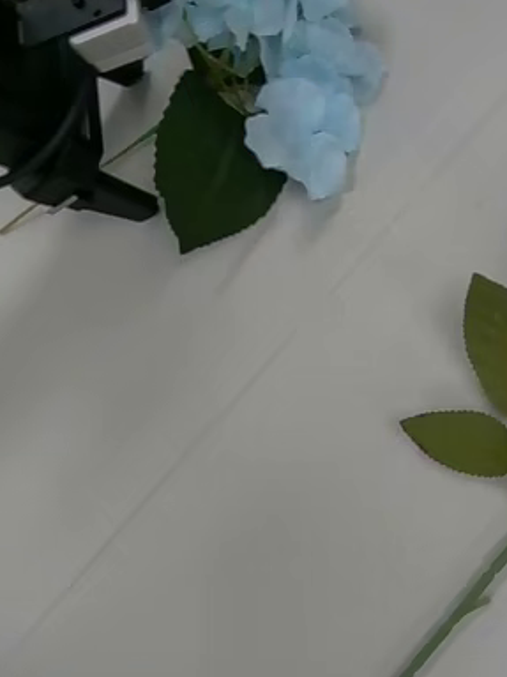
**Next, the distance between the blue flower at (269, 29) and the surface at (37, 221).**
216 mm

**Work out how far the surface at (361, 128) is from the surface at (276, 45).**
67 mm

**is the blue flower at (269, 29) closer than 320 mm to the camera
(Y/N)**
N

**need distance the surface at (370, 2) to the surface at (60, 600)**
420 mm

